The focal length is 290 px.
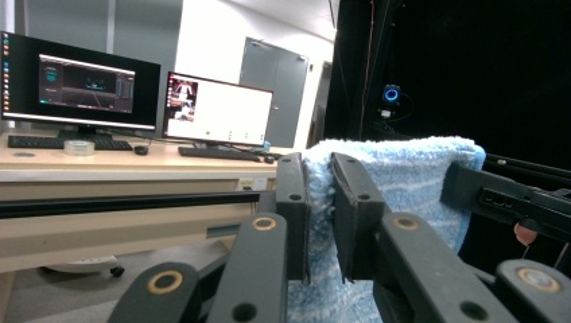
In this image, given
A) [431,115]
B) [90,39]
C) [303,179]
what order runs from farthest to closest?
[90,39], [431,115], [303,179]

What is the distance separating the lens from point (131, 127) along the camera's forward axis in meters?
1.53

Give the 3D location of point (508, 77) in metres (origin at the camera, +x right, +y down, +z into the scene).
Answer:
(0.804, -0.305, 1.048)

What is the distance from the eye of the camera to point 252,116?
1810 millimetres

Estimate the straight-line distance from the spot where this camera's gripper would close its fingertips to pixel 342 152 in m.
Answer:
0.02

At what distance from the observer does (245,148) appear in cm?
186.5

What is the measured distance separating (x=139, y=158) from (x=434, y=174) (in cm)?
136.3

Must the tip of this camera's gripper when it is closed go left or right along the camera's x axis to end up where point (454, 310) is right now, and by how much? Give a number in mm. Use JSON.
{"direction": "right", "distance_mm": 18}

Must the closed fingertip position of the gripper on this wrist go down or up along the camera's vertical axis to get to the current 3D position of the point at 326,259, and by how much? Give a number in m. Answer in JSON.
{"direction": "down", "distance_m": 0.026}

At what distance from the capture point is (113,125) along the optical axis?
4.866 ft

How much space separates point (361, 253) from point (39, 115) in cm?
169.3

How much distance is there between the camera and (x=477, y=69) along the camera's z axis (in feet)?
3.71

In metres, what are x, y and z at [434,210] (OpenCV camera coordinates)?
(0.087, 0.029, 0.171)

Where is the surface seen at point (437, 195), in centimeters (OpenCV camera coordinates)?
(8.9, 2.0, 17.1)

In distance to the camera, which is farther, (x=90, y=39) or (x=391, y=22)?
(x=90, y=39)

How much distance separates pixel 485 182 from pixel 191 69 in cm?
369.4

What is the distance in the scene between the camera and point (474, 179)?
0.16m

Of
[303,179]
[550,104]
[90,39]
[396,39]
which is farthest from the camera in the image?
[90,39]

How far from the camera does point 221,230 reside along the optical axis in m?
1.56

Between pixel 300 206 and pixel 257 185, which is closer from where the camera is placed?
pixel 300 206

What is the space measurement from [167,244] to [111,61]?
92.8 cm

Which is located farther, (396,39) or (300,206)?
(396,39)

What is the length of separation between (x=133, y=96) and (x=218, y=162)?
55.3 cm

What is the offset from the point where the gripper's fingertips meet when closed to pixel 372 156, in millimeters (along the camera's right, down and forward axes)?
(31, -10, 23)

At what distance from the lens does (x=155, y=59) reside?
1724 mm

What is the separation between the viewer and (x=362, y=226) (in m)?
0.08

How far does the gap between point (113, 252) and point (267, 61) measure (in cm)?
327.7
